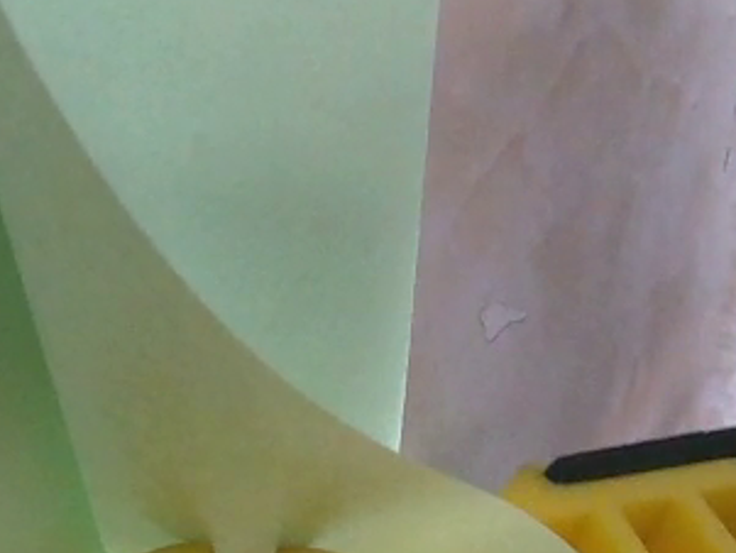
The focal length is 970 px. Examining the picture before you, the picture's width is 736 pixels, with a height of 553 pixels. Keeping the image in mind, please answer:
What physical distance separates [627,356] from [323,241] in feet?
0.40

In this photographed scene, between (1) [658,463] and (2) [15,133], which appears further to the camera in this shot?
(1) [658,463]

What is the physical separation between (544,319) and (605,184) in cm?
3.0

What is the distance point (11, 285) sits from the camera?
0.272ft

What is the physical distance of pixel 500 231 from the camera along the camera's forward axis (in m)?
0.16

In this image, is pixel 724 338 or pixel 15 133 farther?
pixel 724 338

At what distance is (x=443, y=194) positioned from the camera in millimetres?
141

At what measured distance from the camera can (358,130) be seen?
120 mm

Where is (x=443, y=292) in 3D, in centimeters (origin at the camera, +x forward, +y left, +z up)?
(14.8, -1.1, -0.2)

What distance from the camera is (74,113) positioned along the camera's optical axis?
8.4 centimetres

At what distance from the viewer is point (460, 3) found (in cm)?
13.4

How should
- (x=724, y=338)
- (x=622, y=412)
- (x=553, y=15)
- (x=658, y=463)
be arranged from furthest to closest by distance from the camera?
(x=724, y=338) → (x=622, y=412) → (x=553, y=15) → (x=658, y=463)

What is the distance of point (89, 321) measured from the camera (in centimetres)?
8.3

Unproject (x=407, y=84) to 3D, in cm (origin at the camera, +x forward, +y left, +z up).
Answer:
(12.7, -0.5, 2.5)

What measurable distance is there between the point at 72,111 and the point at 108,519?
0.132 ft

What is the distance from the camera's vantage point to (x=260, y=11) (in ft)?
0.33

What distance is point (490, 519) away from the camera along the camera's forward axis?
0.11 m

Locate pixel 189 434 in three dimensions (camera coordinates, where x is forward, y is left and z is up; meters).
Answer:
(0.088, 0.017, -0.015)

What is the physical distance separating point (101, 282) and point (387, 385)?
0.07 meters

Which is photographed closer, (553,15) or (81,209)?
(81,209)

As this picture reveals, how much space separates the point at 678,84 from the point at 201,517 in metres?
0.16

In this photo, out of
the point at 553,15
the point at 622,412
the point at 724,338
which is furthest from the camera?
the point at 724,338

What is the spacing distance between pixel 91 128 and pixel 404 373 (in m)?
0.07
